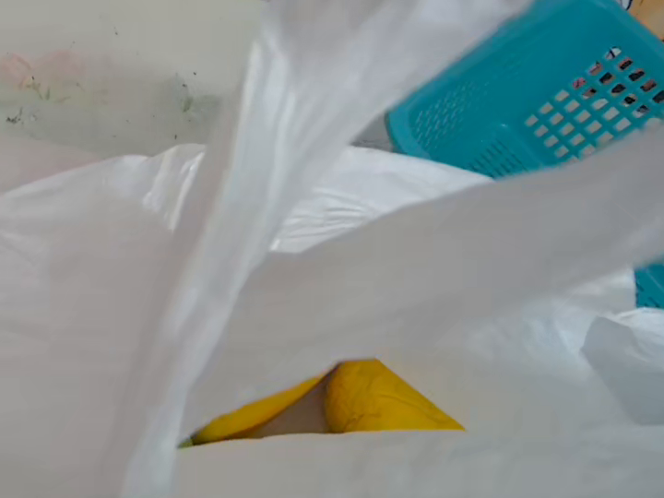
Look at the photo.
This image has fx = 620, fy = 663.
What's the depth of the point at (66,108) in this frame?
about 15.7 in
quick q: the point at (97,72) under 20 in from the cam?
yes
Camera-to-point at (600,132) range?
about 22.3 in
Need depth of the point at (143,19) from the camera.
about 18.4 in
